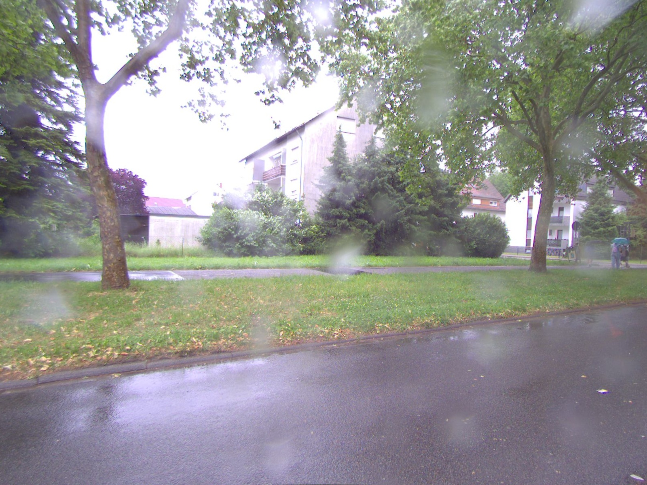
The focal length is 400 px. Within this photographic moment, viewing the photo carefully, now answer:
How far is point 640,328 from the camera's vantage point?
7358 mm

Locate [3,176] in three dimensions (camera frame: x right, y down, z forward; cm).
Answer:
(-1373, -272, 1711)

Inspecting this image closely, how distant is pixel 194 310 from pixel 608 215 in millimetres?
52789

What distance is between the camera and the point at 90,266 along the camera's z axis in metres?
11.9

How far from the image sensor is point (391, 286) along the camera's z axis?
33.4 ft

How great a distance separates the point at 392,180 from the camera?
3199cm

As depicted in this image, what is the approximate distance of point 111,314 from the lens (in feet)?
20.6

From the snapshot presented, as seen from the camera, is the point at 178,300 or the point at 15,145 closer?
the point at 178,300

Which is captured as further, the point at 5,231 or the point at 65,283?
the point at 5,231

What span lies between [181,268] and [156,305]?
595cm

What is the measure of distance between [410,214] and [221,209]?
51.4ft

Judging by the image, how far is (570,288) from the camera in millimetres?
11352

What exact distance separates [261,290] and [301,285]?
1.35m

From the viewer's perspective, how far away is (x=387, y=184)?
3102 cm

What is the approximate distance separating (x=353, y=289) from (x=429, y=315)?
2337 millimetres

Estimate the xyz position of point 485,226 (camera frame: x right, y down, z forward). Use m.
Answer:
(14.05, -1.30, 34.66)

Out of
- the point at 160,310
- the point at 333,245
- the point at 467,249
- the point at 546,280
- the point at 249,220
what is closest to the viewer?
the point at 160,310

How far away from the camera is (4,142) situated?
1862 centimetres

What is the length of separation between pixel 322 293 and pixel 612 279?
11989 millimetres

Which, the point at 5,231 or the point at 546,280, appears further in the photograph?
the point at 5,231

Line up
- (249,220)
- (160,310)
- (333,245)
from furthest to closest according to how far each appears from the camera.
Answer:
(333,245) → (249,220) → (160,310)

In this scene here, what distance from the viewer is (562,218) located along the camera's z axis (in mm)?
49752

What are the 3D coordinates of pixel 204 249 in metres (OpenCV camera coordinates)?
(-7.16, 0.39, 23.82)
